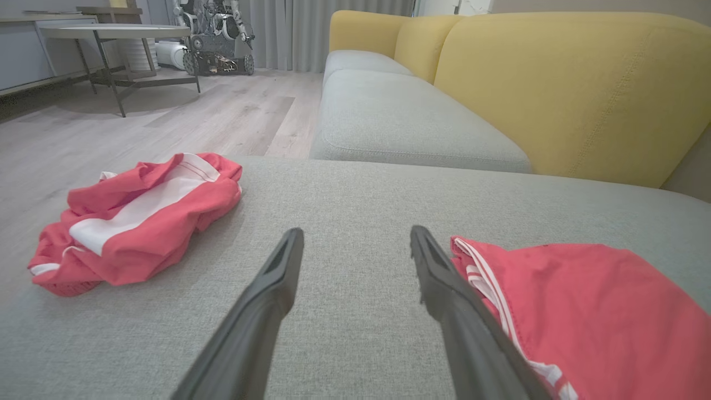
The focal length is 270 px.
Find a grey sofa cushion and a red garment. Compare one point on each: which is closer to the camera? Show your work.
Grey sofa cushion: at (391, 121), depth ≈ 71.1 cm
Red garment: at (134, 215), depth ≈ 23.0 cm
Compare the depths: 23.0 < 71.1
Closer: red garment
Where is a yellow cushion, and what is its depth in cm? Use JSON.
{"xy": [586, 82], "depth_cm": 58.7}
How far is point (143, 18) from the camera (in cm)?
269.5
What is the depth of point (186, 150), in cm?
127.7
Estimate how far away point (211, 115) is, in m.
1.699
